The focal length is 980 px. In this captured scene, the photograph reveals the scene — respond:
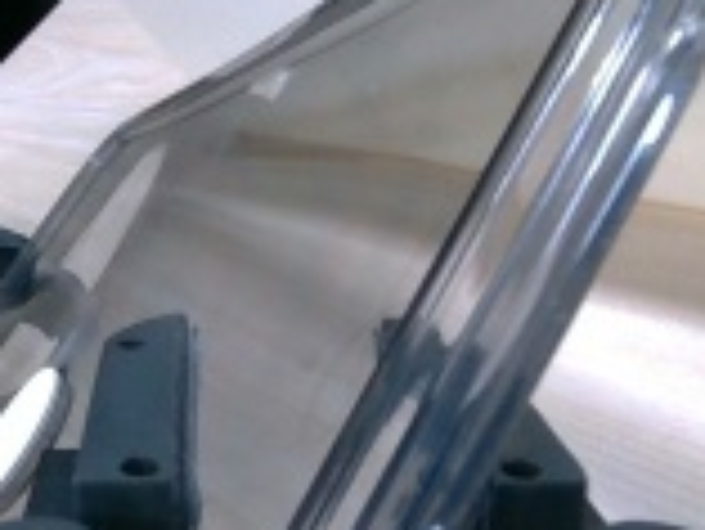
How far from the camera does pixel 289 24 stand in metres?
0.255

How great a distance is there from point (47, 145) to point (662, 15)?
1.366 feet

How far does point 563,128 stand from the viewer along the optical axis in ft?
0.283

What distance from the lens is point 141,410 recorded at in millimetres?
85

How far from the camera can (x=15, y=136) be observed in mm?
501

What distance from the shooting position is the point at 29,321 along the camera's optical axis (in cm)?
33.2

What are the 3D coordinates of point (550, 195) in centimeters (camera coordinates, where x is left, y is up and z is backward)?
(-1.6, 0.6, -8.4)

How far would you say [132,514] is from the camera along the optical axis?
7.2cm

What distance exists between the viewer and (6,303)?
34.9cm

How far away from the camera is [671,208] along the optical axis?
0.224m

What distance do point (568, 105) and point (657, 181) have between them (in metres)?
0.140

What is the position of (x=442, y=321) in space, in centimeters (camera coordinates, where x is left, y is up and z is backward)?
(-0.7, -0.5, -8.5)

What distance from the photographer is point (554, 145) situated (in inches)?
3.39

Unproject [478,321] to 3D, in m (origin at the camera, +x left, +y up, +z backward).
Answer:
(-0.010, -0.005, -0.083)
